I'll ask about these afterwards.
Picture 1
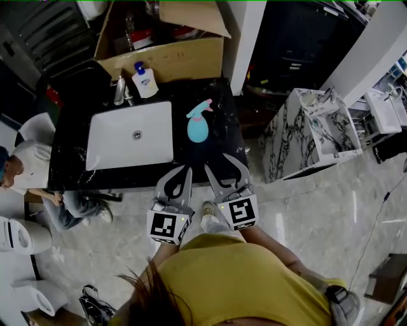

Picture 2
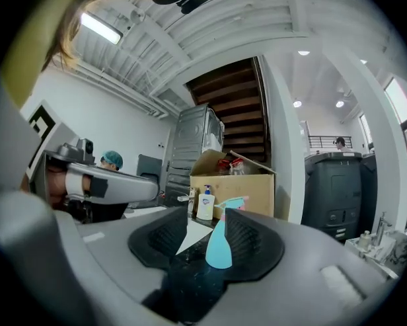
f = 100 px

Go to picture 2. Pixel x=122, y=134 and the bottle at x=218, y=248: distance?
Around 2.68 metres
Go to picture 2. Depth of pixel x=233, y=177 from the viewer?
Around 0.51 metres
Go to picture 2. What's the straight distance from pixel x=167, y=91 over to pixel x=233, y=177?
Around 2.41 metres
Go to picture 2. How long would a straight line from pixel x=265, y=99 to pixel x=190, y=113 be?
Around 1.46 metres
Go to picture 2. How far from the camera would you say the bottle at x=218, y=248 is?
Around 0.22 metres
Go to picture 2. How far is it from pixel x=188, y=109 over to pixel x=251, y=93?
Around 1.13 metres
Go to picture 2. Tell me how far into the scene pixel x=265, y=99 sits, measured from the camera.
Around 1.50 metres
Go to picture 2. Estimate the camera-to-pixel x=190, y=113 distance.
Around 1.24 metres
